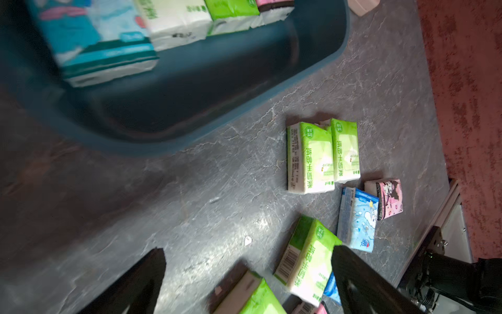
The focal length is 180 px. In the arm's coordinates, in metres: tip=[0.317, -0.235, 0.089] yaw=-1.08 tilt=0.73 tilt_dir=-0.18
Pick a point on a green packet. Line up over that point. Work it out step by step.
Green packet: at (304, 269)
Spot straight below the gripper: (208, 220)
Gap right in the image ≈ 0.092 m
Gap up in the image ≈ -0.051 m
Image right, in the arm's axes = (cos(yaw), sin(yaw)) = (cos(-1.08), sin(-1.08)) = (0.471, -0.882)
Image up, in the arm's axes = (-sin(yaw), cos(yaw)) = (0.882, 0.471)
Move = gap right × image right + gap up × image up = 0.092 × (0.471, -0.882) + (-0.051) × (0.882, 0.471) = (-0.002, -0.105) m
Goal = tip + move = (0.317, -0.235) + (-0.002, -0.105) = (0.315, -0.340) m
Length of the move = √((-0.002)² + (-0.105)²) = 0.105 m
Lined up before the move (within 0.02 m)? 0.105 ≥ 0.02, so no
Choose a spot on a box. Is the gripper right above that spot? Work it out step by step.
Box: at (311, 171)
Spot straight below the gripper: (208, 220)
Gap right in the image ≈ 0.101 m
Gap up in the image ≈ 0.041 m
Image right, in the arm's axes = (cos(yaw), sin(yaw)) = (cos(-1.08), sin(-1.08)) = (0.471, -0.882)
Image up, in the arm's axes = (-sin(yaw), cos(yaw)) = (0.882, 0.471)
Move = gap right × image right + gap up × image up = 0.101 × (0.471, -0.882) + 0.041 × (0.882, 0.471) = (0.084, -0.070) m
Goal = tip + move = (0.317, -0.235) + (0.084, -0.070) = (0.401, -0.305) m
Length of the move = √(0.084² + (-0.070)²) = 0.109 m
Lined up (within 0.02 m)? 0.109 ≥ 0.02, so no
